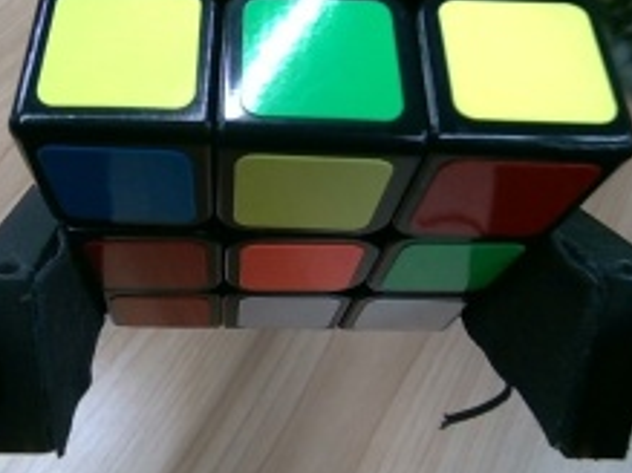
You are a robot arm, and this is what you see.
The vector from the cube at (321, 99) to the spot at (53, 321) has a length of 4.1 cm.
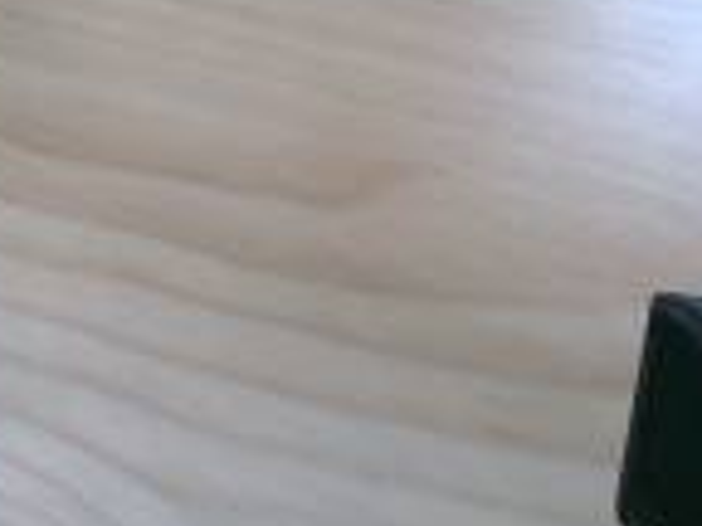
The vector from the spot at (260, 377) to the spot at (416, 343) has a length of 2.2 cm.
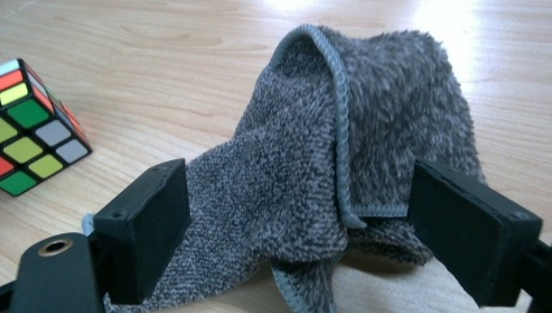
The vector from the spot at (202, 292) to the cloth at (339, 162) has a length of 9.3 cm.
